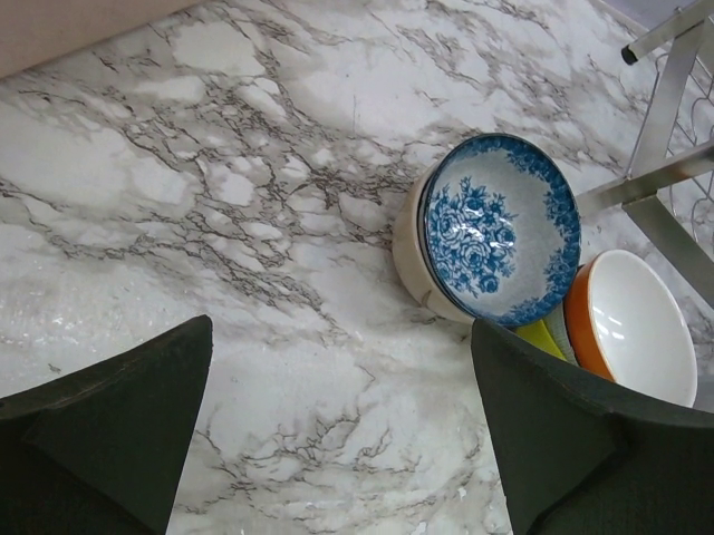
44in: is pixel (620, 124) farther than that from the camera? Return JSON.
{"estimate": false}

Tell me the distance from the viewpoint to pixel (472, 377). Measure in inches. A rough figure will do. Return JSON.
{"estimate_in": 13}

Could you estimate how far pixel (60, 344) is from the camera in inches? A rough figure will do. Return JSON.
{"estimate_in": 9}

what is the distance from camera to pixel (441, 136) minus the distance to pixel (20, 188)
Measure in inches. A rough figure will do. Return JSON.
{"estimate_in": 5}

distance camera pixel (183, 119)
Measure in inches. A rough figure will do. Return JSON.
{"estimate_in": 11}

